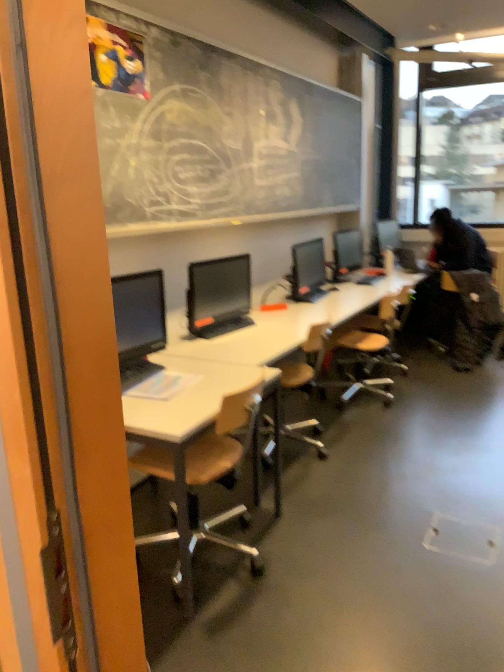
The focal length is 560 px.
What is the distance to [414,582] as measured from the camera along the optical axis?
2.20 m

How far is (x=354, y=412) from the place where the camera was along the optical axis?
388 centimetres

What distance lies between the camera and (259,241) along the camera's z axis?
4.54 meters

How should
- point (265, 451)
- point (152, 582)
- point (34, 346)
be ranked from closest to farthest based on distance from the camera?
point (34, 346) < point (152, 582) < point (265, 451)

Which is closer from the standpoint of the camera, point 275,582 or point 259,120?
point 275,582

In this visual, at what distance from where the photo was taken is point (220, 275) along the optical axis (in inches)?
133

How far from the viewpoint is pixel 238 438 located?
248 cm

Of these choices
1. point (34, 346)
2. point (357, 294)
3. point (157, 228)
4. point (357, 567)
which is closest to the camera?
point (34, 346)

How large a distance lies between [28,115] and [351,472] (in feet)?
9.04

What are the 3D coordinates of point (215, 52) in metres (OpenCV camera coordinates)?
(-0.21, -1.64, 3.35)

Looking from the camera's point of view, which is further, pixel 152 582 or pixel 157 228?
pixel 157 228

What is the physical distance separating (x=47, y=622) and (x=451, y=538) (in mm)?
2168

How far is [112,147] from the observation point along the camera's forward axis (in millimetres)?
2695

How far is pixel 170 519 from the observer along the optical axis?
2115mm

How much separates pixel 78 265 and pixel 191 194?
107 inches

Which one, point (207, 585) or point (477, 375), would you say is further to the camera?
point (477, 375)

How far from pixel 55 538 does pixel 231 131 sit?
128 inches

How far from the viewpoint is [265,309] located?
372cm

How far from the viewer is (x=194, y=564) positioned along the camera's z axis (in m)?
2.30

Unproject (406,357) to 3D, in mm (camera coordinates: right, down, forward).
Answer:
(1369, 249, 4941)

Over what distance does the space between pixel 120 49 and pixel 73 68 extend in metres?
2.31

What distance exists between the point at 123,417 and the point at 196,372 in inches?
20.3

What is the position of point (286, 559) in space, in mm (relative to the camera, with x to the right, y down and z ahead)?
(148, 966, 2359)
